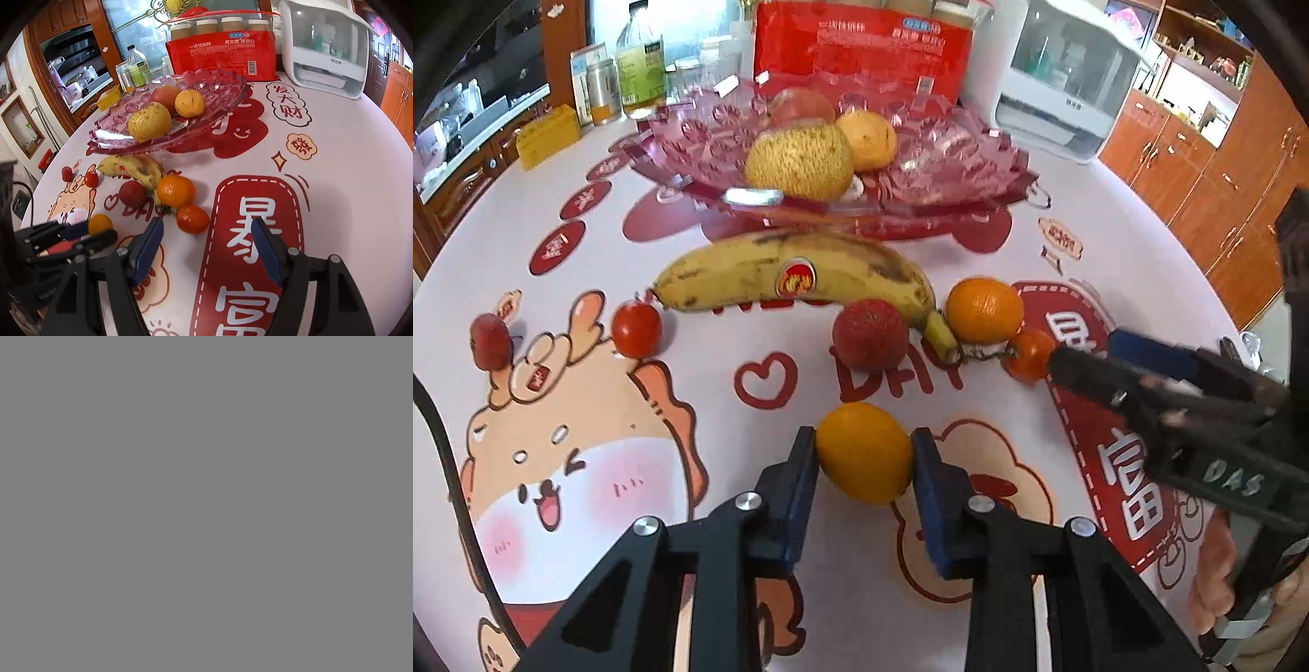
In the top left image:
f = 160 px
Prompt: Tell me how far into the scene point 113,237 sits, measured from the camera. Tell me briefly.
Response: Around 13.7 centimetres.

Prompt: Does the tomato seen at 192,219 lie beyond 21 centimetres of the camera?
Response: No

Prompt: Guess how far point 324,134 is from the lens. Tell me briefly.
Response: Depth: 20.3 centimetres.

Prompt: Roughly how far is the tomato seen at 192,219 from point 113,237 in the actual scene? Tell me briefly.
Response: 9.0 centimetres or so.

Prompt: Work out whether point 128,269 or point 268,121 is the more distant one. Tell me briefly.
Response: Point 268,121, it's more distant.

